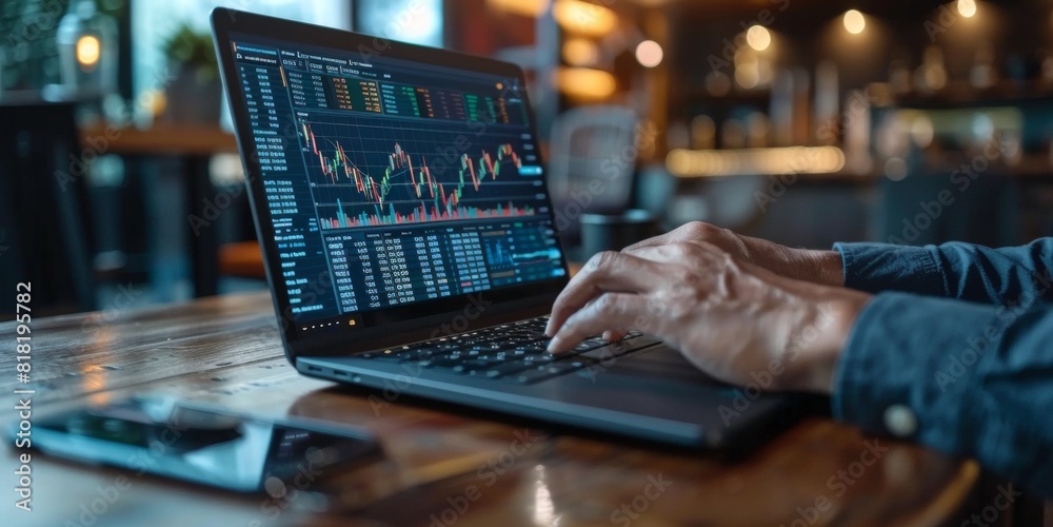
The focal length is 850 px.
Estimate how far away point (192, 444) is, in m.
0.39
